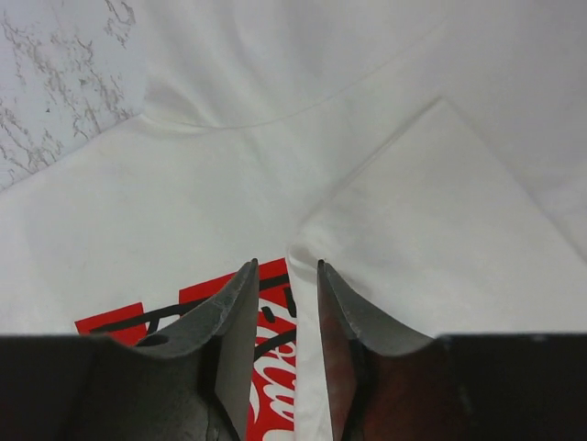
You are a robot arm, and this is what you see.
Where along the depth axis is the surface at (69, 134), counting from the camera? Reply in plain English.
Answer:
Looks like 0.254 m.
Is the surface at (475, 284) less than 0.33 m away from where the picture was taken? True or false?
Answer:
true
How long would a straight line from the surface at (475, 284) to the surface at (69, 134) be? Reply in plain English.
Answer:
It's about 0.286 m.
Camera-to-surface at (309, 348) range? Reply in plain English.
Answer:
The depth is 0.236 m.
